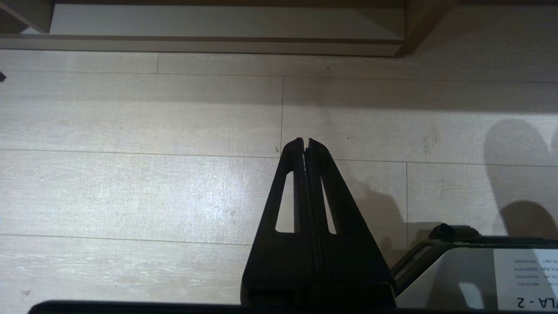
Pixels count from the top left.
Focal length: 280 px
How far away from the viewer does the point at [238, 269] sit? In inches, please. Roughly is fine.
approximately 24 inches

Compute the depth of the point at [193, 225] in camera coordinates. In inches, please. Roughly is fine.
approximately 25 inches

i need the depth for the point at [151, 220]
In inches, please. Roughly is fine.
approximately 25 inches

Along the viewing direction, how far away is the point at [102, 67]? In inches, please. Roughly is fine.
approximately 27 inches

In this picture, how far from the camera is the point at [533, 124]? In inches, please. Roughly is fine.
approximately 25 inches

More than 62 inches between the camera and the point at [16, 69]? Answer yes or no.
no

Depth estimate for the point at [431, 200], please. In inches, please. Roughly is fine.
approximately 25 inches

